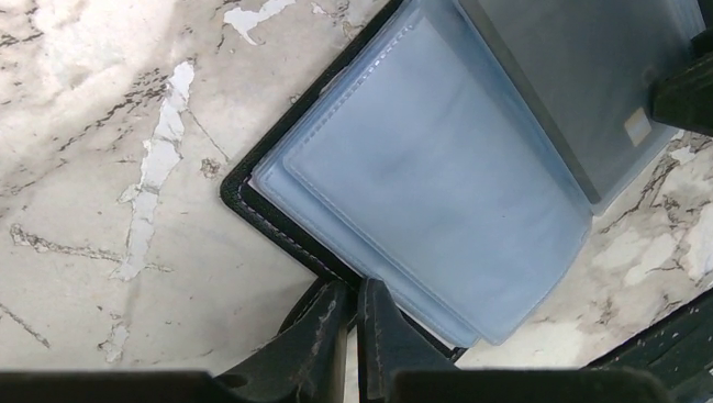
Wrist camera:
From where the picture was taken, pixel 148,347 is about 0.141 meters away.
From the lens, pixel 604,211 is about 0.174 meters away.
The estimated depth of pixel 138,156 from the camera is 0.125 meters.
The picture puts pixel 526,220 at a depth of 0.147 meters.
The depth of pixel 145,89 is 0.121 meters.
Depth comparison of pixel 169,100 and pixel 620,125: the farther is pixel 620,125.
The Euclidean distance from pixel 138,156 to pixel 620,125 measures 0.142 meters.
